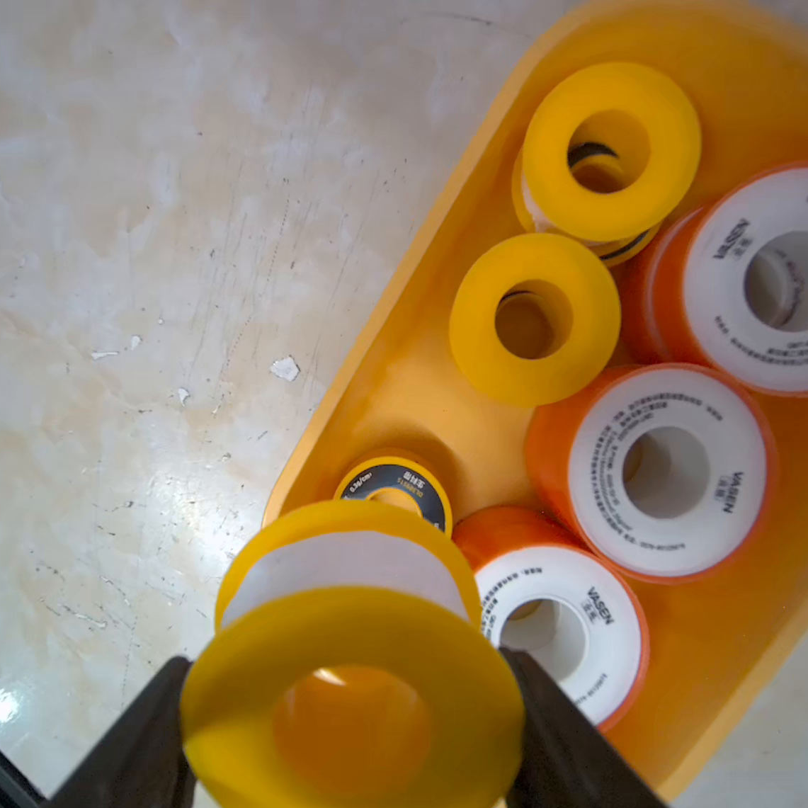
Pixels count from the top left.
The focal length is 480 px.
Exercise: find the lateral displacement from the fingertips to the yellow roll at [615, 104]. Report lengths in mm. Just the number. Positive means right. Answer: +94
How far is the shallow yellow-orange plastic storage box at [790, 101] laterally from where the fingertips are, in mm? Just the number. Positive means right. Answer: +142
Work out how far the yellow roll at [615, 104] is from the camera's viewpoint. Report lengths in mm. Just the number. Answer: 170
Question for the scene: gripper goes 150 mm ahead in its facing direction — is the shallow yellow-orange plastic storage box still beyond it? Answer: No
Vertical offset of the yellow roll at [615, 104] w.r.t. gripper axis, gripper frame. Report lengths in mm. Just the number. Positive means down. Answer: -103
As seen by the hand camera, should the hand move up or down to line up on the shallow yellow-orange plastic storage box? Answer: up
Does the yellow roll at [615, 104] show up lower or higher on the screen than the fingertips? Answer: Higher
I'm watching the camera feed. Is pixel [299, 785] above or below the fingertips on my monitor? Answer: Below
